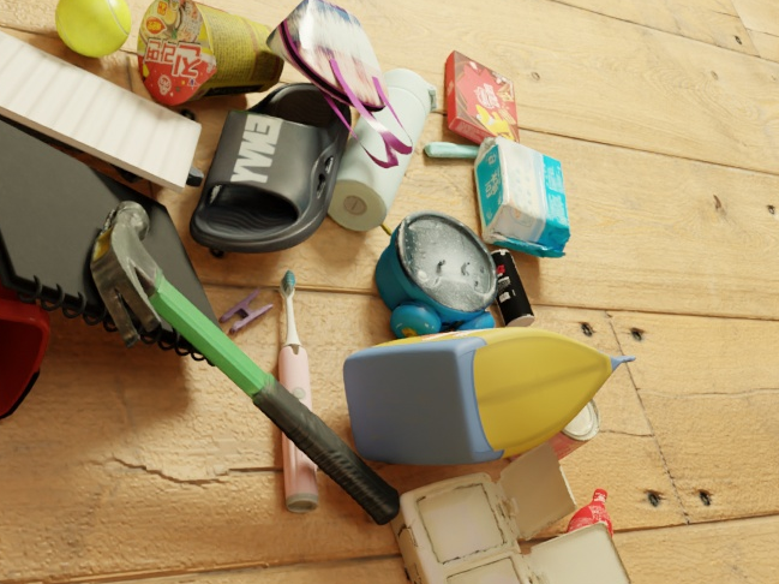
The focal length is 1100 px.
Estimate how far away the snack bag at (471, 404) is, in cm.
94.4
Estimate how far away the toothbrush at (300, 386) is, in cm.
92.3
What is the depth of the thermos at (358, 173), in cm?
111.9
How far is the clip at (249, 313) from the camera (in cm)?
94.4
